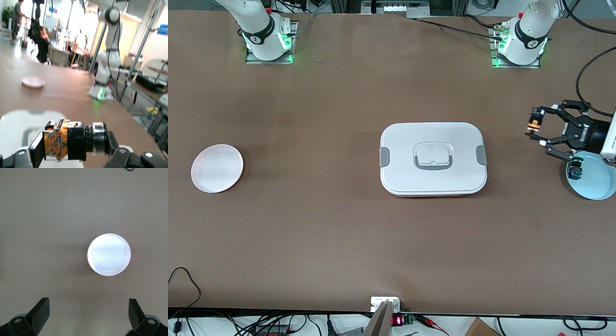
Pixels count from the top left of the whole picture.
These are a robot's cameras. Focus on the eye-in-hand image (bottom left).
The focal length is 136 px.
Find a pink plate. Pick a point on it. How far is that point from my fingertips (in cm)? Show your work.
Where the fingertips would meet: at (90, 302), depth ≈ 16.4 cm
Pink plate: at (109, 255), depth ≈ 59.4 cm
Forward = object depth - fingertip depth = 59.4 - 16.4 = 43.0 cm
Right of the fingertips ≈ 5.4 cm
Down from the fingertips ≈ -4.8 cm
Distance = √(forward² + right² + down²) = √(43.0² + 5.4² + (-4.8)²) = 43.6 cm
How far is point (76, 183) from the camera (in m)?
0.534
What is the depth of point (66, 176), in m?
0.526
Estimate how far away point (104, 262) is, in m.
0.600
